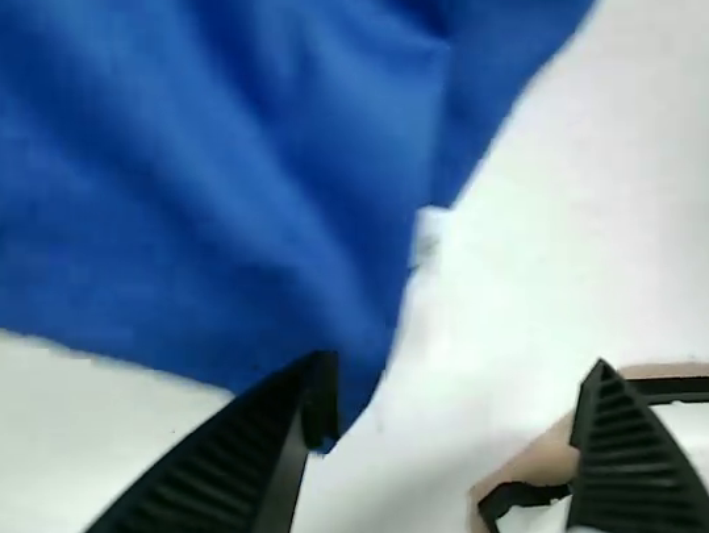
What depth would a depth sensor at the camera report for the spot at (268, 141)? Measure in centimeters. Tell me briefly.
It's roughly 11.3 cm from the lens.
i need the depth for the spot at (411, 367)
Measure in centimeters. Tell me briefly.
About 16.5 cm.
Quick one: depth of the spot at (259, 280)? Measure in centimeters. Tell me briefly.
It's 12.1 cm away.
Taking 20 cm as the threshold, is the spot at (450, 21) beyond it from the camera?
No
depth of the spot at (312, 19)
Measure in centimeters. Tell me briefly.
The camera is 10.3 cm from the spot at (312, 19).
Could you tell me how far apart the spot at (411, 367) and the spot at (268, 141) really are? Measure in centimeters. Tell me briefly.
The distance is about 8.0 cm.
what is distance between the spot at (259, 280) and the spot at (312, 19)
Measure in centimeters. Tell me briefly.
About 5.0 cm, straight-line.
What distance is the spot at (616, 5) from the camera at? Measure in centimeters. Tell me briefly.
12.1 cm.
